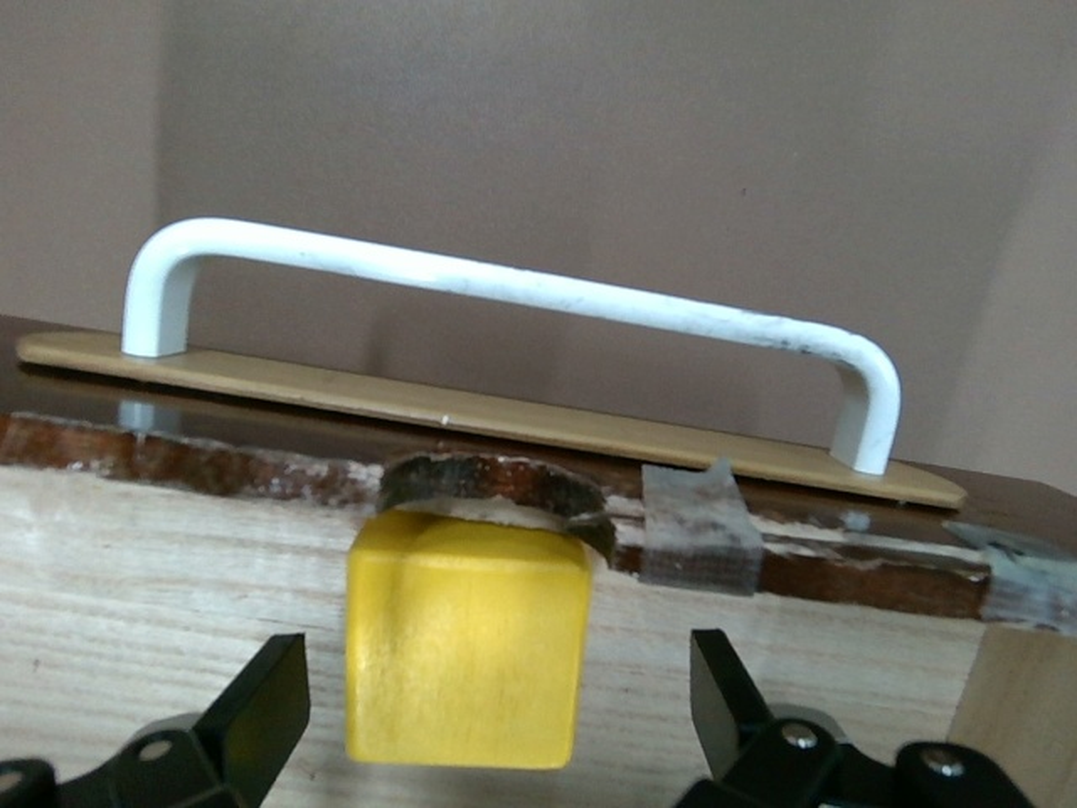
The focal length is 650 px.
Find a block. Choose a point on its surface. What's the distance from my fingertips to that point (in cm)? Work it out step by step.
Where the fingertips would meet: at (499, 643), depth ≈ 16.4 cm
Block: at (465, 610), depth ≈ 12.6 cm
Ahead = object depth - fingertip depth = 12.6 - 16.4 = -3.8 cm
Right of the fingertips ≈ -0.4 cm
Down from the fingertips ≈ -2.0 cm
Distance = sqrt(ahead^2 + right^2 + down^2) = sqrt((-3.8)^2 + (-0.4)^2 + (-2.0)^2) = 4.3 cm
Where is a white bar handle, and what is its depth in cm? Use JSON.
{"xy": [165, 261], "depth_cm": 12.8}
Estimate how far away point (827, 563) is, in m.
0.110
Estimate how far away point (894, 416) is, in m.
0.142
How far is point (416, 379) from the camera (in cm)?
28.0
